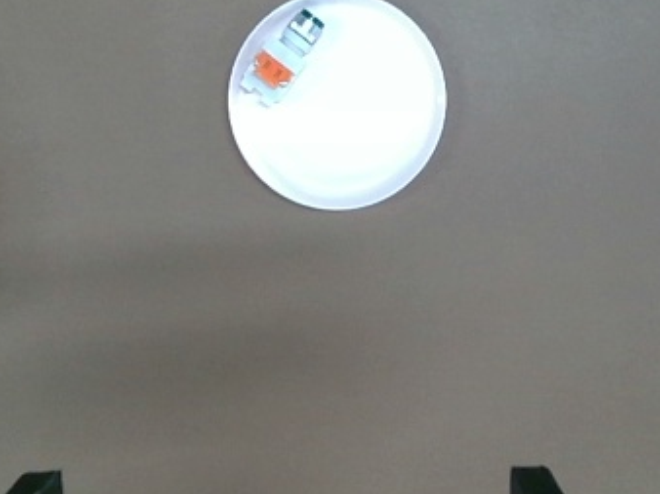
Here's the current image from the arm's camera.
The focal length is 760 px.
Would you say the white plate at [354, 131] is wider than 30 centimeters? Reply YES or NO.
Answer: NO
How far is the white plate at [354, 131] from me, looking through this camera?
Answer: 657 millimeters
